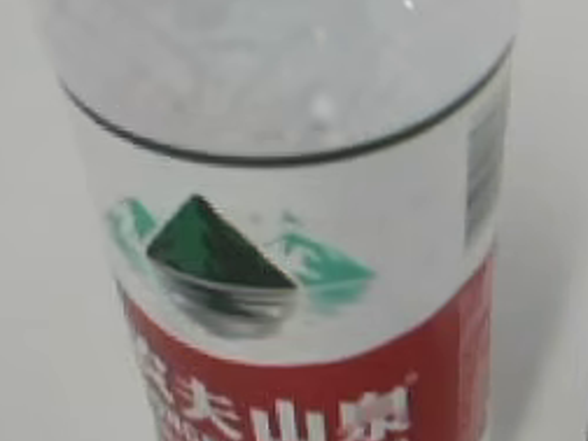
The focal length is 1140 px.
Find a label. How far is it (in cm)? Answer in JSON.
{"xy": [306, 295], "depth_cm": 15.5}
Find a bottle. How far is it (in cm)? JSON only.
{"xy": [337, 253], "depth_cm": 15.2}
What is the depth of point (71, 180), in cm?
32.7
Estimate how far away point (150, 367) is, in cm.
18.4
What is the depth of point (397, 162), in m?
0.147
